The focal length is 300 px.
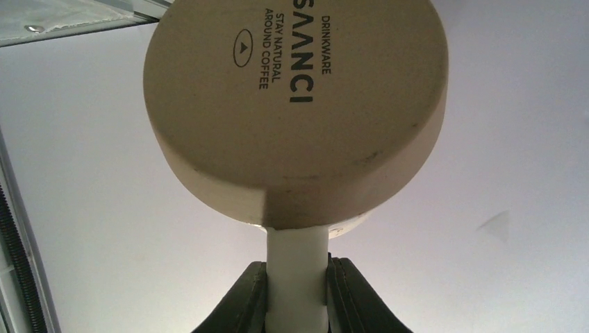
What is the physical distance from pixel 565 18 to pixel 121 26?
272mm

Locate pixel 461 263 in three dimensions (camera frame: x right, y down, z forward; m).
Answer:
(0.110, 0.063, 0.197)

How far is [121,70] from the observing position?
235mm

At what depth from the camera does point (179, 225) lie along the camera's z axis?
10.32 inches

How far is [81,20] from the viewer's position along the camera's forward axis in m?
0.18

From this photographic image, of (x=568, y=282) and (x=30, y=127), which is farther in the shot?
(x=30, y=127)

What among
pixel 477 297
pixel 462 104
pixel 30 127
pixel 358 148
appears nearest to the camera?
pixel 358 148

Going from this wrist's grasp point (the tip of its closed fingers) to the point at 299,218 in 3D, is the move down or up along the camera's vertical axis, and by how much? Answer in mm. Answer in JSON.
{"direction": "up", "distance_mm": 21}

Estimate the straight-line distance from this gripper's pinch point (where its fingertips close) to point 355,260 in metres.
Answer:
0.14

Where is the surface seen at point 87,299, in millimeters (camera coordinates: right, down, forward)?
(-219, 137, 310)

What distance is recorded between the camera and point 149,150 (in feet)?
0.82

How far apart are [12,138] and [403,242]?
354 mm

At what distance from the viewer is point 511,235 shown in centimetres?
18.3

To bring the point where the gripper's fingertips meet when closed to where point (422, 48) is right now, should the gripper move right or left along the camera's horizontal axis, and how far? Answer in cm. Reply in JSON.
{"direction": "right", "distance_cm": 3.1}

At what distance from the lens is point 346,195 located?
0.07m

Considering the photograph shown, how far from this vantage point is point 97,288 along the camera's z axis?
0.30 meters

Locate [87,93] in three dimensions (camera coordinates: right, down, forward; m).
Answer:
(-0.174, -0.064, 0.247)

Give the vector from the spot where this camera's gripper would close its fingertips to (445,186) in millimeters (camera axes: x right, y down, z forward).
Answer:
(93, -23, 92)

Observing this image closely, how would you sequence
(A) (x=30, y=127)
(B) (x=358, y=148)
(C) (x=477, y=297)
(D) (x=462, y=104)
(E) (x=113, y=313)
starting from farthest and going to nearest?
1. (E) (x=113, y=313)
2. (A) (x=30, y=127)
3. (C) (x=477, y=297)
4. (D) (x=462, y=104)
5. (B) (x=358, y=148)

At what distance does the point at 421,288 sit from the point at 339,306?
16.8 cm

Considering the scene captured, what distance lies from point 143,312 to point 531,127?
0.35 meters

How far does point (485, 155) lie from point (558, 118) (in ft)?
0.13

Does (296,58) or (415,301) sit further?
(415,301)

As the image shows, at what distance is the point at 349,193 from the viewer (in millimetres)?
73

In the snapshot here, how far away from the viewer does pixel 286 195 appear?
0.07 metres

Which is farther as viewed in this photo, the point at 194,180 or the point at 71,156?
the point at 71,156
